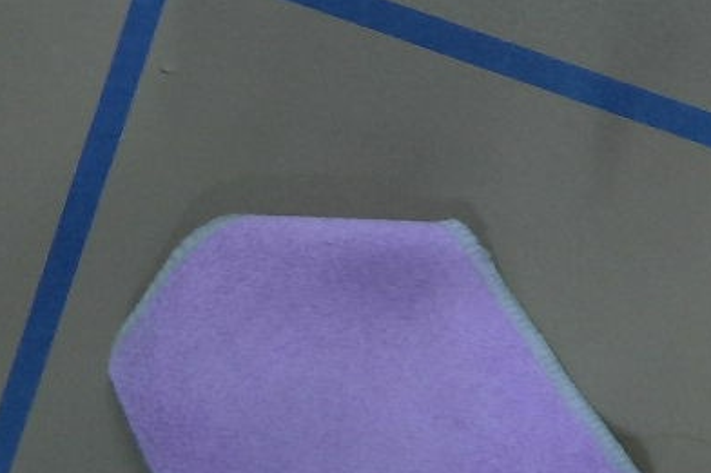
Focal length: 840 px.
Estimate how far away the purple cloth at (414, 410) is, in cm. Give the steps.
Physical span ≈ 14.2 cm
Opposite edges: (126, 410), (590, 410)
Apparent span = 590 - 126 = 464 px
Depth = focal length × physical span / apparent span = 840 × 14.2 / 464 = 25.7 cm
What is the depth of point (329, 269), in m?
0.25
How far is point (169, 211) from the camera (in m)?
0.26
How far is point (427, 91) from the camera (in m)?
0.26
